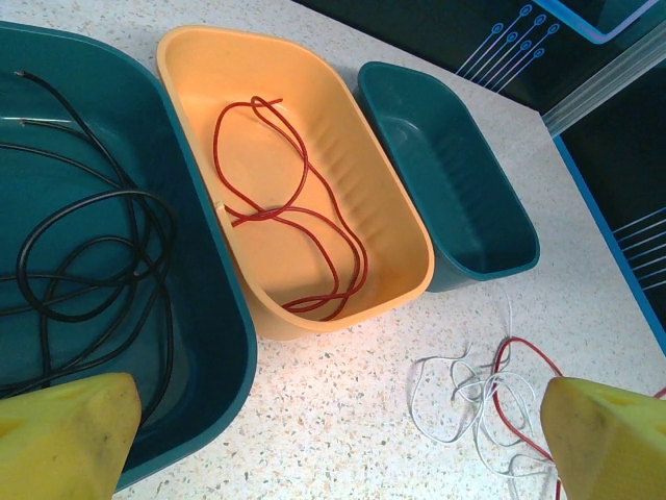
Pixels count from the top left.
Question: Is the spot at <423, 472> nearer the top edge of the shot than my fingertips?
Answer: No

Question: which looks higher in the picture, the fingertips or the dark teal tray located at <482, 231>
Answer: The dark teal tray located at <482, 231>

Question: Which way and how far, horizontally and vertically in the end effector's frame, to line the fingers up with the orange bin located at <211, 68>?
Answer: Left by 10.5 cm; up by 5.5 cm

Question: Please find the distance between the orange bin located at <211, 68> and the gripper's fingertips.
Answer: About 31.3 cm

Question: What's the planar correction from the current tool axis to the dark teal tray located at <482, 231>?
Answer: Right by 16.1 cm; down by 11.7 cm

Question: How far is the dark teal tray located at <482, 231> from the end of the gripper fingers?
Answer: About 40.4 cm

